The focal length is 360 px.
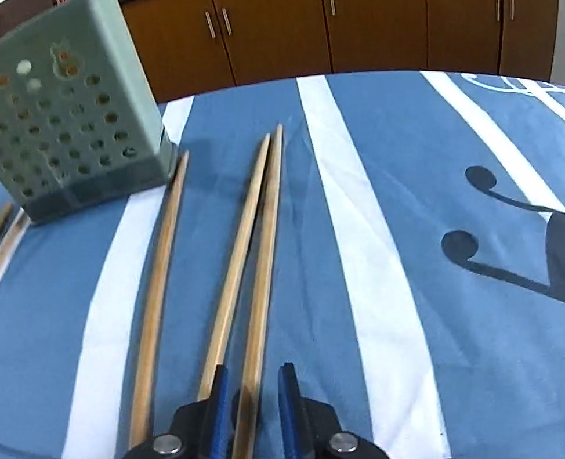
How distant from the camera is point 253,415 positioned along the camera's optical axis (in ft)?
0.389

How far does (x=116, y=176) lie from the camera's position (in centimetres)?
22.6

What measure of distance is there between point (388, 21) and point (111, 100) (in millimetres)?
1330

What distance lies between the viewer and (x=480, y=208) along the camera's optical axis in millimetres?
184

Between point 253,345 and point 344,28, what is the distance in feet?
4.438

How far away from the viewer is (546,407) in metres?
0.101

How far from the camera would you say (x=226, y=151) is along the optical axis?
0.254 metres

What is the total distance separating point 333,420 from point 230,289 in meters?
0.086

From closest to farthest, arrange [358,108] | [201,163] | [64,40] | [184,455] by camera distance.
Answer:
1. [184,455]
2. [64,40]
3. [201,163]
4. [358,108]

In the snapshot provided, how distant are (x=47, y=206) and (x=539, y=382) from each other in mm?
320

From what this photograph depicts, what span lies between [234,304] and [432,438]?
10.1 centimetres

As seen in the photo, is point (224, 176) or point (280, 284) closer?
point (280, 284)

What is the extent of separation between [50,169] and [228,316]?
0.171m

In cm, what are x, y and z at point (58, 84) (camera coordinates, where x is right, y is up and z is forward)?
(-12.8, 9.3, 16.9)

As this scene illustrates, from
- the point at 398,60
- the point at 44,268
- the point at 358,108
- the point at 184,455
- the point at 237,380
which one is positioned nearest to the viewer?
the point at 184,455

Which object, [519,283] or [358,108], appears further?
[358,108]

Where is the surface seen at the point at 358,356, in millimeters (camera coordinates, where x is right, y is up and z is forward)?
(31, -49, 132)

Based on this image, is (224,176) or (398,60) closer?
(224,176)

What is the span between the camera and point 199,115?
12.10 inches

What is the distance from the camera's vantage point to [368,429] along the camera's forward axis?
4.36 inches

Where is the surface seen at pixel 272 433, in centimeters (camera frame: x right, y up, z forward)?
(-0.3, -7.4, 11.5)

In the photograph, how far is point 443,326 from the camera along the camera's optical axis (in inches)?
5.35

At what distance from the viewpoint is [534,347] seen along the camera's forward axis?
0.121 meters
